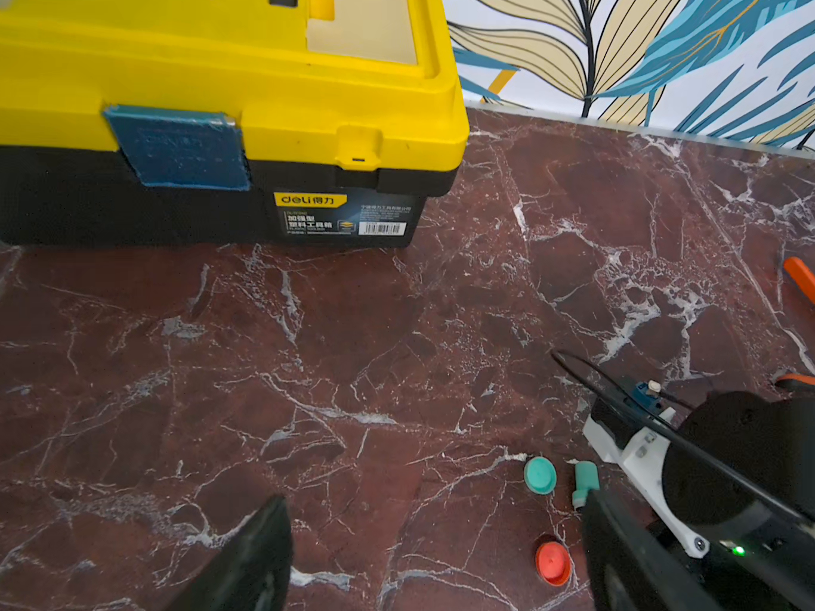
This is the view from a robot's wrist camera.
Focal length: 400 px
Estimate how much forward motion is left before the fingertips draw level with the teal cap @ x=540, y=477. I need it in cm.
16.8 cm.
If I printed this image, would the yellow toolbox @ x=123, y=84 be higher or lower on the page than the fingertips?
Higher.
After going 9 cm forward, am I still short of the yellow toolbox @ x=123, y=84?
Yes.
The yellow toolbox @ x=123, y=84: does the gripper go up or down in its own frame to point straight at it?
Up.
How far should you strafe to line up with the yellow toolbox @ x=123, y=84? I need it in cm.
16.8 cm to the left.
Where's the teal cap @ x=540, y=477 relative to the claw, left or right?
Right.
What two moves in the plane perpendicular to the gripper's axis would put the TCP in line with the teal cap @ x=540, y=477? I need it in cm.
8.6 cm to the right, 20.2 cm down.
